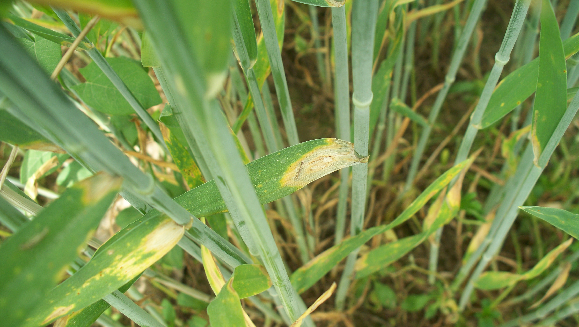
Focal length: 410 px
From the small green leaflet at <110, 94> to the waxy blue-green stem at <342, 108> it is 9.6cm.
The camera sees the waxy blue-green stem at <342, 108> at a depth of 17.0cm.
